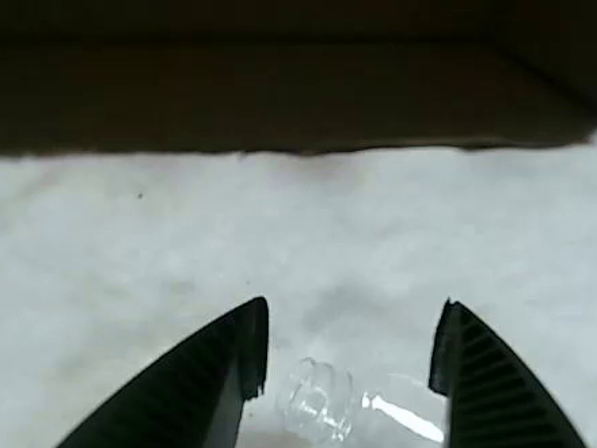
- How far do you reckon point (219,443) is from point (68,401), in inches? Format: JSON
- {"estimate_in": 3.4}
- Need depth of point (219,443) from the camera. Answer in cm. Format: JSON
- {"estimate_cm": 10.4}
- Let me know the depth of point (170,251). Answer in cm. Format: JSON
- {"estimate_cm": 15.6}
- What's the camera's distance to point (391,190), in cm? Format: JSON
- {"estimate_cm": 15.7}
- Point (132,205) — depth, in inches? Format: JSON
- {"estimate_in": 5.9}
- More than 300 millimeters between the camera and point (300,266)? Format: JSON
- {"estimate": false}
